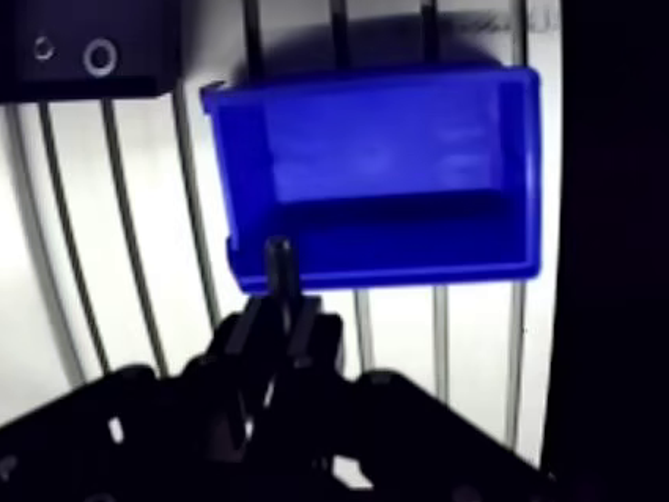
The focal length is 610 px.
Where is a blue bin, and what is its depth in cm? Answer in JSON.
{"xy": [380, 162], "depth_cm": 34.7}
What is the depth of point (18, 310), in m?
0.384
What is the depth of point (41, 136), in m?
0.345
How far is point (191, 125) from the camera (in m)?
0.340
